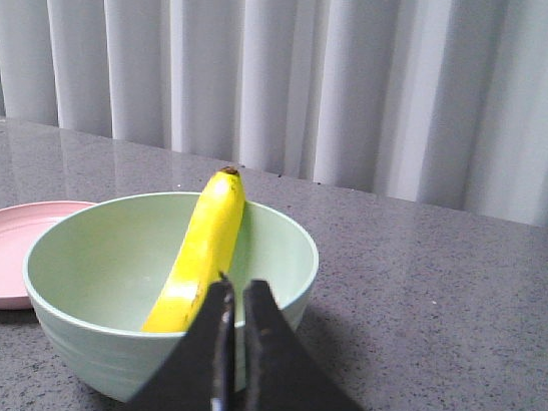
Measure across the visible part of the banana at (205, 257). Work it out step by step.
Actual size: about 3.9 cm
Edge pixels: (181, 246), (228, 267)
Size in the image = sqrt((228 - 181)^2 + (267 - 246)^2) = 51 px
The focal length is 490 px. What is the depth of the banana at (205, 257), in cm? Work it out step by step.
Depth = focal length * actual size / size in the image = 490 * 3.9 / 51 = 37.5 cm
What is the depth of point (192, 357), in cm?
8.2
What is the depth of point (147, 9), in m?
0.802
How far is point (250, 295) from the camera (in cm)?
10.4
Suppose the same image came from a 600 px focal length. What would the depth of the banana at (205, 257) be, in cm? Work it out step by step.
Depth = focal length * actual size / size in the image = 600 * 3.9 / 51 = 45.9 cm
